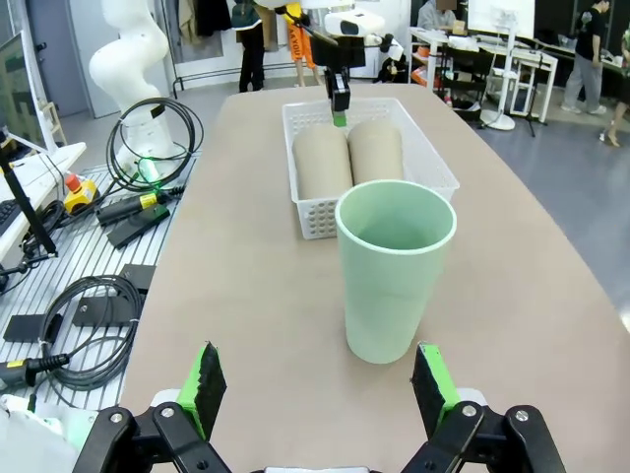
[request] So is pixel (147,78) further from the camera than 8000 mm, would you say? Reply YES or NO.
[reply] NO.
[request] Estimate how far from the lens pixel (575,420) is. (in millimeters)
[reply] Approx. 257 mm.
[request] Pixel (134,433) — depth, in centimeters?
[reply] Approx. 8.3 cm.
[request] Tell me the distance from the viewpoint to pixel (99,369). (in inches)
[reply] Approx. 19.0 in.
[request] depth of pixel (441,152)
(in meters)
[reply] Approx. 0.644 m.
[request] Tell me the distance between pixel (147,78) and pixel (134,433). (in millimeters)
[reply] Approx. 4318 mm.
